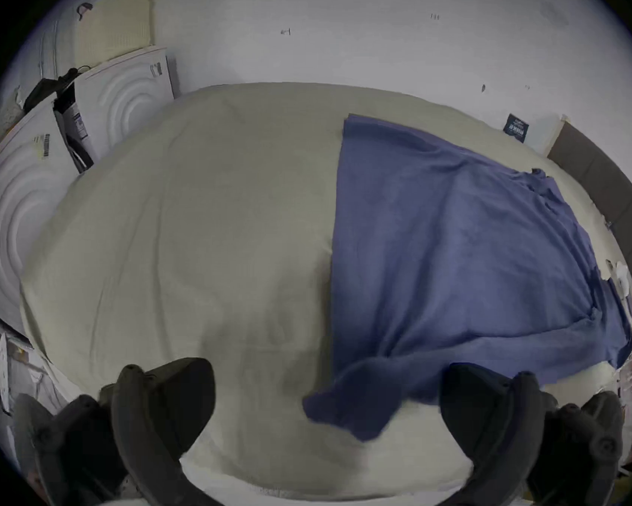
1. Ranking the surface at (431, 408) and the surface at (186, 164) by distance from the camera, which comes out farther?
A) the surface at (186, 164) B) the surface at (431, 408)
A
2. Ranking the surface at (175, 264) and the surface at (183, 216) by distance from the camera, which comes out farther?
A) the surface at (183, 216) B) the surface at (175, 264)
A
3. Ranking the surface at (288, 217) and the surface at (171, 325) by distance from the camera, which comes out farther?
A) the surface at (171, 325) B) the surface at (288, 217)
B
4. How far is the surface at (504, 226) from where the picture was taken?
A) 8.0 inches B) 4.3 inches
A
